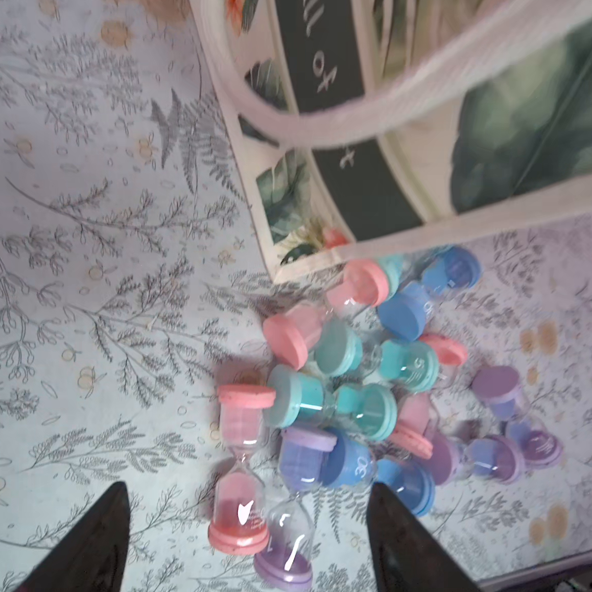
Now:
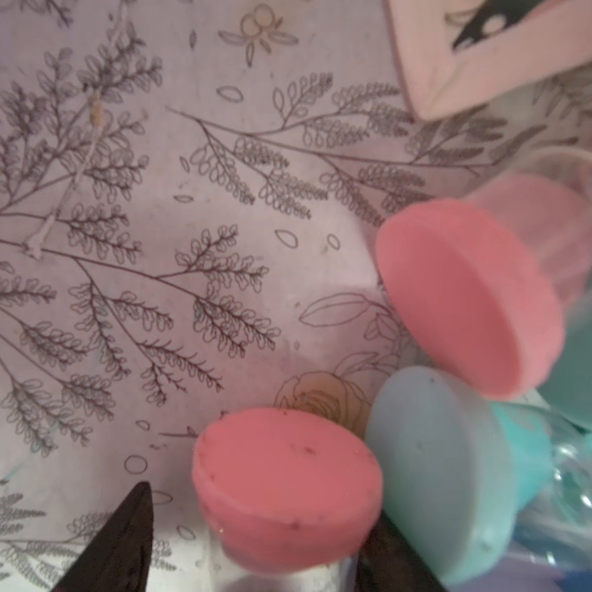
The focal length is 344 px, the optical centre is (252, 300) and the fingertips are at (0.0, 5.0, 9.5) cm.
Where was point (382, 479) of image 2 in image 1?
[271, 392]
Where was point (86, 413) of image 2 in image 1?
[164, 389]
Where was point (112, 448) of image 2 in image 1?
[173, 404]
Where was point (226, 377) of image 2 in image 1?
[215, 372]
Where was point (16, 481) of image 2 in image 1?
[134, 421]
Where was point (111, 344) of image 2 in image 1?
[174, 361]
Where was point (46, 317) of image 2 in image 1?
[151, 352]
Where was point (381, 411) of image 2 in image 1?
[271, 378]
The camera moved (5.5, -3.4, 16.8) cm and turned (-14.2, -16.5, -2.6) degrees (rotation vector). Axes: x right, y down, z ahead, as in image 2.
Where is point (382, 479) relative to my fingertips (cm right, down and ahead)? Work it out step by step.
In image 1: (271, 392)
Lens distortion: small
Without the rotation = (271, 392) rotated by (14.2, 16.5, 2.6) degrees = (370, 310)
Shift in y = 310 - 479 = -169 px
Pixels from centre = 310 - 300 = 10 px
Depth = (focal length * move down - pixels from centre * move ahead) / shift = (344 * (-3.4) - 10 * 16.8) / (-169) = (-1169.6 - 168) / (-169) = -1337.6 / (-169) = 7.9 cm
Right of the camera ≈ 3.0 cm
Down from the camera ≈ 3.9 cm
Offset = (right, down, depth) - fingertips = (3.0, 3.9, 7.9) - (0.0, 5.0, 9.5) = (3.0, -1.1, -1.6) cm
Between the fingers? maybe
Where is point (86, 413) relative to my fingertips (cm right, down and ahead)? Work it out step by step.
In image 1: (164, 389)
Lens distortion: small
Without the rotation = (164, 389) rotated by (14.2, 16.5, 2.6) degrees = (265, 298)
Shift in x = 265 - 86 = 179 px
Pixels from centre = 265 - 252 = 13 px
Depth = (focal length * move right - pixels from centre * move ahead) / shift = (344 * 5.5 - 13 * 16.8) / 179 = (1892 - 218.4) / 179 = 1673.6 / 179 = 9.3 cm
Right of the camera ≈ -4.5 cm
Down from the camera ≈ 2.9 cm
Offset = (right, down, depth) - fingertips = (-4.5, 2.9, 9.3) - (0.0, 5.0, 9.5) = (-4.5, -2.1, -0.2) cm
Between the fingers? no
